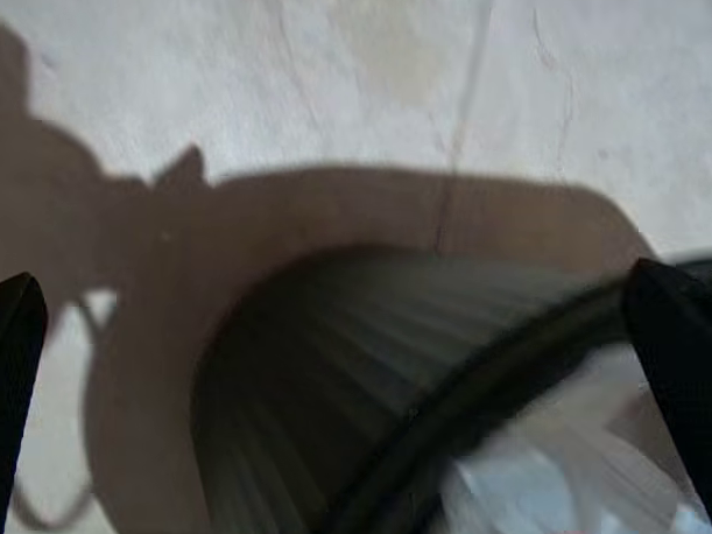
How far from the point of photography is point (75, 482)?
403mm

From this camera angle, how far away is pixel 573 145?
483 millimetres

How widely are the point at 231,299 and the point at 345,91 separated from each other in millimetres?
131

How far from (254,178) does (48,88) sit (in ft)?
0.380

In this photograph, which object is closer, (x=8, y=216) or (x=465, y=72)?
(x=8, y=216)

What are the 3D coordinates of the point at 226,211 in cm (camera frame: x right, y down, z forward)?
(-7.2, -3.0, 41.4)

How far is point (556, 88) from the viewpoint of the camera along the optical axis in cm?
47.3

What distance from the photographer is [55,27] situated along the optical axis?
0.372 meters

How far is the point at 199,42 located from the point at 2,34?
98 millimetres

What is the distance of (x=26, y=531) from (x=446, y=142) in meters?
0.327

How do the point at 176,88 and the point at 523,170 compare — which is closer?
the point at 176,88

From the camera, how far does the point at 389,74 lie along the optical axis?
0.436 meters

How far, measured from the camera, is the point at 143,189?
397 mm

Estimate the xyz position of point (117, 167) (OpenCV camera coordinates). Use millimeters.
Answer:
(-126, -52, 390)

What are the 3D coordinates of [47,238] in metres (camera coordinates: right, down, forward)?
(-0.162, -0.015, 0.383)

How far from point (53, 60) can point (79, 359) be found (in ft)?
0.511

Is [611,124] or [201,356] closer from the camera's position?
[201,356]

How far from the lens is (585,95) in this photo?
0.481 meters

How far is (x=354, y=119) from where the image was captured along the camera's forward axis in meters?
0.432

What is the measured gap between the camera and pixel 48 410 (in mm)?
394

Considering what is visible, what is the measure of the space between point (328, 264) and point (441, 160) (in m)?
0.095
